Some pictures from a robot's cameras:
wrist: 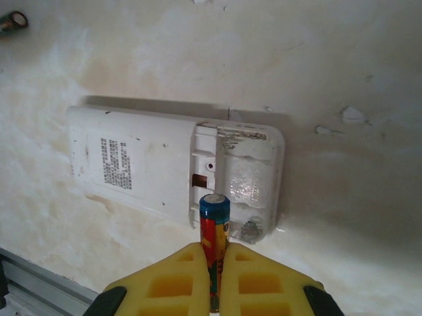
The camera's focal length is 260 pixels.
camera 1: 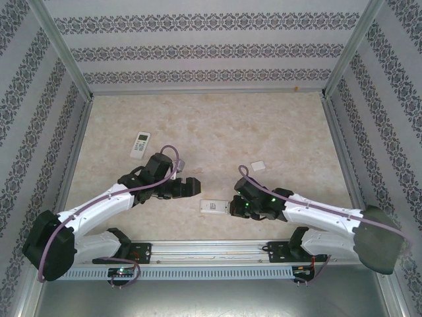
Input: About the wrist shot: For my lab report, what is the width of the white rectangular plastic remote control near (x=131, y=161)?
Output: 0.050 meters
